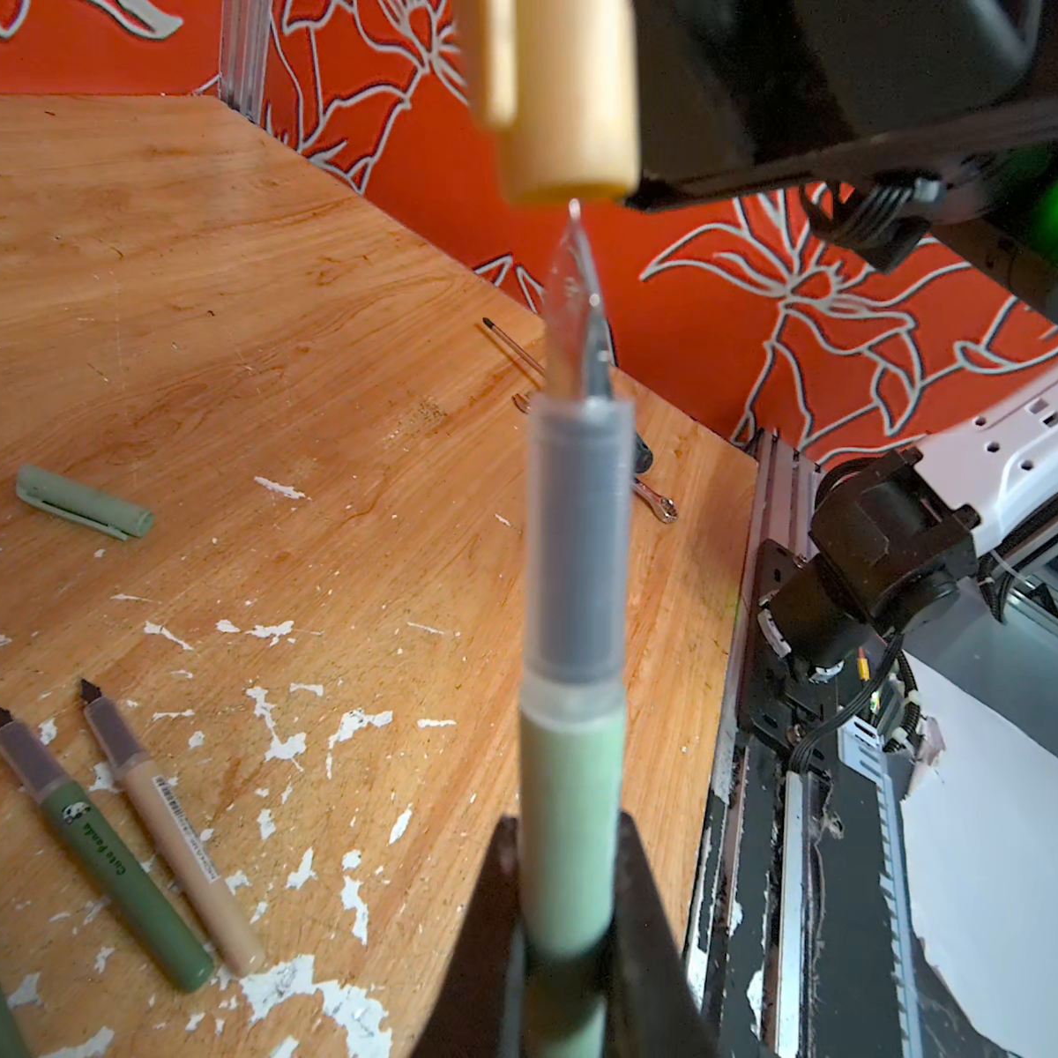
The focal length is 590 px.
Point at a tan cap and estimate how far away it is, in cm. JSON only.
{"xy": [562, 91], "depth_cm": 4.8}
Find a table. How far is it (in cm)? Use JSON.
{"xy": [151, 274], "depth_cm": 41.9}
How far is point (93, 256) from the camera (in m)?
0.406
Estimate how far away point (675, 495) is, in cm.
52.3
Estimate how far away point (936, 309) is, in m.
0.589
